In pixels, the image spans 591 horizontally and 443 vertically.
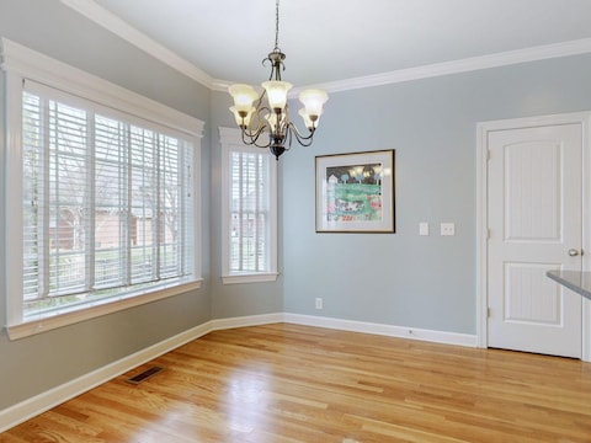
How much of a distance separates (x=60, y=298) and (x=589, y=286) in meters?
3.04

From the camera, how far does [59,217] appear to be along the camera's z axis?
7.78 ft

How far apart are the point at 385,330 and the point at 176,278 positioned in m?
2.19

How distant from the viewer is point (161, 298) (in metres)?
3.22

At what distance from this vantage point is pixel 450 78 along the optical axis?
11.0 ft

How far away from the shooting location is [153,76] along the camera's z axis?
310cm

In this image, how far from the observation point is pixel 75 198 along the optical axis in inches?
97.3

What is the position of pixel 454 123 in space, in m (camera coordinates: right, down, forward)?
(1.54, -0.94, 3.35)

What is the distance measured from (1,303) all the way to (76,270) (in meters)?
0.46

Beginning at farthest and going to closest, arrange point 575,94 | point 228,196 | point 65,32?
point 228,196
point 575,94
point 65,32

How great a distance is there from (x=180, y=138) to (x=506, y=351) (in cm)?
365

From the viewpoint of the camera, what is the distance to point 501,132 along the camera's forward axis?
3.19 m

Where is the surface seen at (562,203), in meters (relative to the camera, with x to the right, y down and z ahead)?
(2.33, -0.15, 3.01)

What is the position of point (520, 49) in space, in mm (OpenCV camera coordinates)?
(1985, -1513, 3049)

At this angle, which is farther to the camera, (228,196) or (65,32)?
(228,196)

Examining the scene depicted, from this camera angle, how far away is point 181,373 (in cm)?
282

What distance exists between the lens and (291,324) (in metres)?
4.06

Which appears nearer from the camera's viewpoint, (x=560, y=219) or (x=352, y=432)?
(x=352, y=432)

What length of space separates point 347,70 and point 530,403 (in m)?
3.15

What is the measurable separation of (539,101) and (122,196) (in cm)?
364

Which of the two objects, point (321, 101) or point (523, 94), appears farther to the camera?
point (523, 94)

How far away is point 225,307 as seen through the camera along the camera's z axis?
12.9 feet

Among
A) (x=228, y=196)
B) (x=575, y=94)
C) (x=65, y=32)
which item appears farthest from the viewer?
(x=228, y=196)
